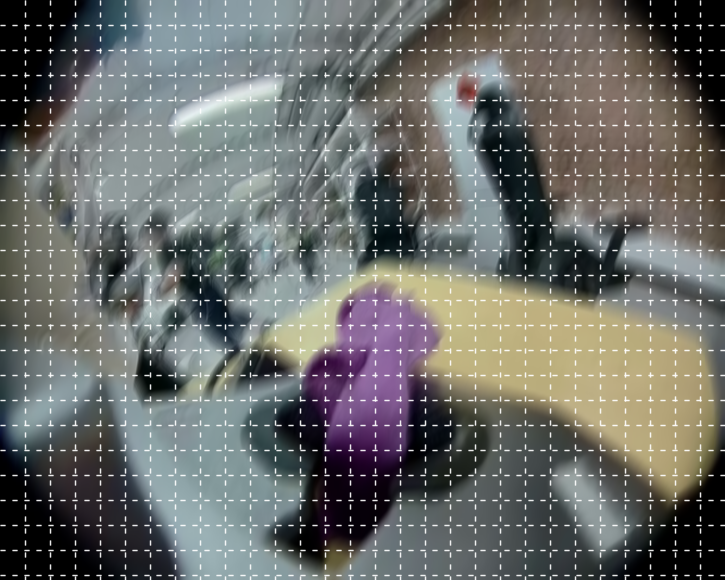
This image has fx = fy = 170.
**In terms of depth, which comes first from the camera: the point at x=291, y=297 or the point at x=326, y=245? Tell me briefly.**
Looks like the point at x=291, y=297.

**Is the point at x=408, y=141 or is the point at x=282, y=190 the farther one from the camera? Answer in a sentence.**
The more distant is the point at x=282, y=190.

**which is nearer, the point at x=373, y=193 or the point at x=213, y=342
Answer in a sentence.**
The point at x=373, y=193 is in front.

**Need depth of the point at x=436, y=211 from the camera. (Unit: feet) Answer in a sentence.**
The camera is 6.5 ft from the point at x=436, y=211.

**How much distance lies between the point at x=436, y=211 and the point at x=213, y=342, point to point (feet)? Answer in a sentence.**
My estimate is 14.0 ft.

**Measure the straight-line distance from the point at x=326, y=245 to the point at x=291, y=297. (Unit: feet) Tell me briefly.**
About 9.8 ft apart.

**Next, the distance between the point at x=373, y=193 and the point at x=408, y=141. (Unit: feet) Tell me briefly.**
3.0 ft or so.

